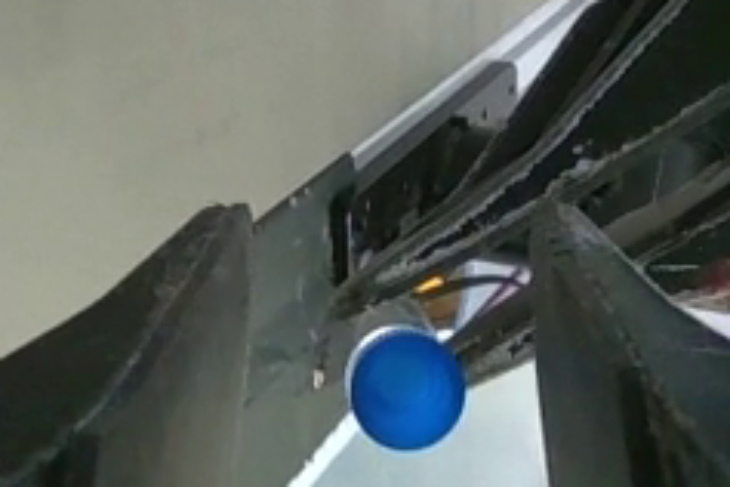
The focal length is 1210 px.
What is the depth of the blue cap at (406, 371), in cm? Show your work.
Real size ≈ 1.3 cm
Opposite edges: (406, 328), (406, 448)
Apparent size = 448 - 328 = 120 px
Distance from the camera = focal length * real size / apparent size = 1210 * 1.3 / 120 = 13.1 cm
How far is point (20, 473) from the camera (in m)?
0.067
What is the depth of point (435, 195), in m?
0.548
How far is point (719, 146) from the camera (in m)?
0.174
